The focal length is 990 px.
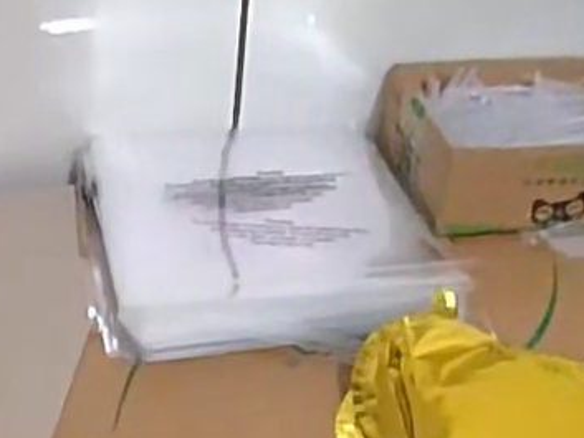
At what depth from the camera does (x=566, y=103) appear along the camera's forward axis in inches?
29.83

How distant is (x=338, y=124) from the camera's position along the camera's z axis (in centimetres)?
80.1

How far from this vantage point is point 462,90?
75.8cm

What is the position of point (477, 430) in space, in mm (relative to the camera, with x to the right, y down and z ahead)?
(99, 114, 552)

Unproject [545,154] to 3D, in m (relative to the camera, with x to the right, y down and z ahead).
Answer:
(0.169, -0.044, 0.682)

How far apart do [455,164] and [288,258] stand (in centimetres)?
17.4

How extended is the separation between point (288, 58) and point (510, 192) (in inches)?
7.69

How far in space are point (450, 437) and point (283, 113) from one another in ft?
1.042

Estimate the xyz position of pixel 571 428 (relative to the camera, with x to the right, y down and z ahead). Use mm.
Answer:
(148, 112, 549)

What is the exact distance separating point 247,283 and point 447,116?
0.664 ft

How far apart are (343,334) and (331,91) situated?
265 millimetres

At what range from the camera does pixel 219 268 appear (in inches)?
30.77

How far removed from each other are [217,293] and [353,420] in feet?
0.834

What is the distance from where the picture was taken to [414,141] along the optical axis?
0.710 metres

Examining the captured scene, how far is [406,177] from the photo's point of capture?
0.738 meters

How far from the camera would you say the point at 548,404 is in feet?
1.848

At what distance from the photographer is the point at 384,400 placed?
55.0 cm

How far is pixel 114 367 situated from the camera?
1.849 feet
